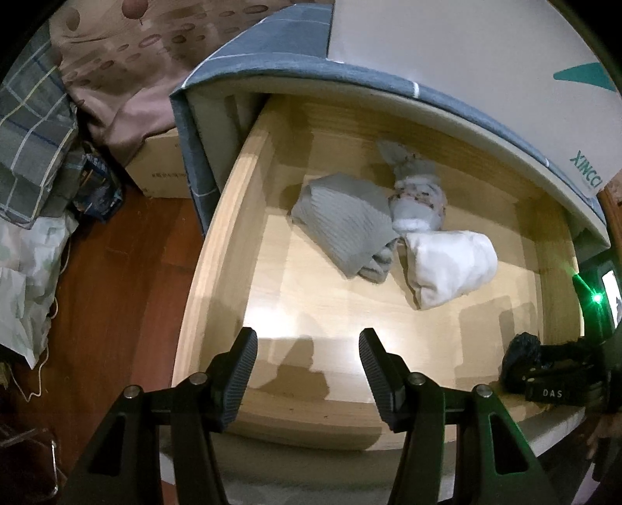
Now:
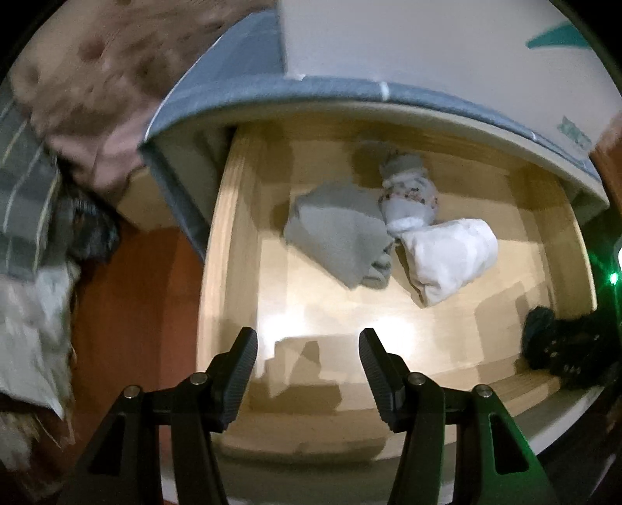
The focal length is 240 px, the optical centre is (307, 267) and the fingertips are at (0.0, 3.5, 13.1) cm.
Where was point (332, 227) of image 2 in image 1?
[340, 213]
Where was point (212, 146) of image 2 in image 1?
[239, 115]
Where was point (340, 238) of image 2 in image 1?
[346, 225]
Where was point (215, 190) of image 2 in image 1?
[233, 158]
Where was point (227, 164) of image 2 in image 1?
[250, 133]
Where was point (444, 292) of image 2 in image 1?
[439, 297]
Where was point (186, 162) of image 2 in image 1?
[213, 122]
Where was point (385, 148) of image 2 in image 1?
[403, 152]
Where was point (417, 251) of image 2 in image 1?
[419, 252]
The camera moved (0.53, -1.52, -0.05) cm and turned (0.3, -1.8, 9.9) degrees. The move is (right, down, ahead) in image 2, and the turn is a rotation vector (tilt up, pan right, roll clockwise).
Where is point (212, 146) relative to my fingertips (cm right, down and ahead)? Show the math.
In image 1: (239, 115)
Lens distortion: too large to triangulate
Estimated depth ~ 15.6 cm
Right of the camera ~ -7.3 cm
Down from the camera ~ -9.3 cm
Offset = (right, down, depth) - fingertips = (-7.3, -9.3, 15.6) - (0.0, 3.5, 13.1) = (-7.3, -12.8, 2.5) cm
Between the fingers? no
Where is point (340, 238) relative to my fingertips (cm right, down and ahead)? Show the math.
In image 1: (346, 225)
Lens distortion: small
Without the rotation = (346, 225) rotated by (-0.3, 1.8, -9.9) degrees = (346, 219)
Shift in y = 219 - 238 = -19 px
Pixels from centre = 219 - 267 = -48 px
Depth = (focal length * move down - pixels from centre * move ahead) / shift = (240 * (-1.52) - (-48) * (-0.05)) / (-19) = (-364.8 - 2.4) / (-19) = -367.2 / (-19) = 19.3 cm
Right of the camera = (x - centre x) * depth / focal length = (340 - 307) * 19.3 / 240 = 2.7 cm
Down from the camera = (y - centre y) * depth / focal length = (238 - 267) * 19.3 / 240 = -2.3 cm
Offset = (right, down, depth) - fingertips = (2.7, -2.3, 19.3) - (0.0, 3.5, 13.1) = (2.7, -5.8, 6.2) cm
Between the fingers? no
